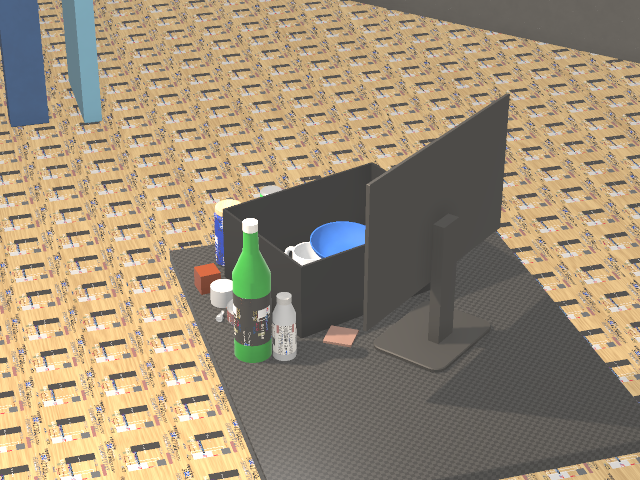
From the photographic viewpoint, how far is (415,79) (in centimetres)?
609.4

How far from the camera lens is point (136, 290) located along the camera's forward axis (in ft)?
15.107

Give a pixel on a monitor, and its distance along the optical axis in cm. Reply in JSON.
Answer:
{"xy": [431, 237], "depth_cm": 283.0}

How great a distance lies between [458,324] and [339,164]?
2444mm

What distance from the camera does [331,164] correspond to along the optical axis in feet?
17.691

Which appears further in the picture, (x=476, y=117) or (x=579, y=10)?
(x=579, y=10)

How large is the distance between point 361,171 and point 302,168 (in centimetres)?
208.5

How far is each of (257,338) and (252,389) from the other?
0.109 metres

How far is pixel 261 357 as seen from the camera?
113.89 inches

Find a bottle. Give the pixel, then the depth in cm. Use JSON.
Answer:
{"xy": [284, 328], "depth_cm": 286.2}

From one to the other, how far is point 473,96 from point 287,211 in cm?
287.4

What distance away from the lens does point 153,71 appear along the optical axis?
615.9 cm

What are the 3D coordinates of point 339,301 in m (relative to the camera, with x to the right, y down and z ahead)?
(0.040, 0.127, 2.991)

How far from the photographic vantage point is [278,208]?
3.187 meters

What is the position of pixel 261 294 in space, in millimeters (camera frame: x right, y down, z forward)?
(-114, 106, 2822)

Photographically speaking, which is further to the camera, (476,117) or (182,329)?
(182,329)

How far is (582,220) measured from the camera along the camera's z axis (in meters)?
5.020

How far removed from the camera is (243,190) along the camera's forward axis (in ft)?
17.084

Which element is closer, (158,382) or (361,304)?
(361,304)
